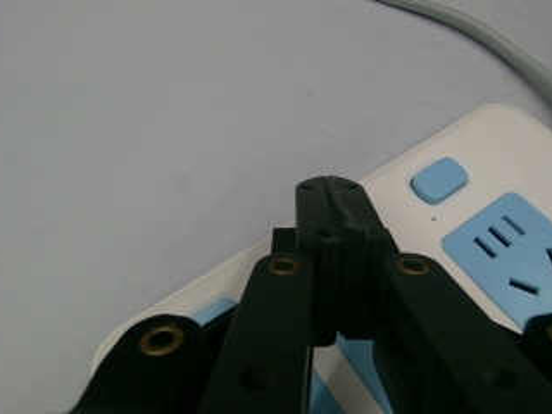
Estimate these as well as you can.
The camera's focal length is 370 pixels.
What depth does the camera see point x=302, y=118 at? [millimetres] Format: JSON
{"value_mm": 172}
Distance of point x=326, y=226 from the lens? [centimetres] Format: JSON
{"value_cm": 8.3}
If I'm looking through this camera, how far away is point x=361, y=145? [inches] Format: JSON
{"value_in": 6.4}
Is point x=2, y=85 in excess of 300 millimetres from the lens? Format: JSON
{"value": false}
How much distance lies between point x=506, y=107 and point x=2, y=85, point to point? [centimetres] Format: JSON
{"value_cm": 23.8}
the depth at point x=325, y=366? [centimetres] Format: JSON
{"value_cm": 8.5}
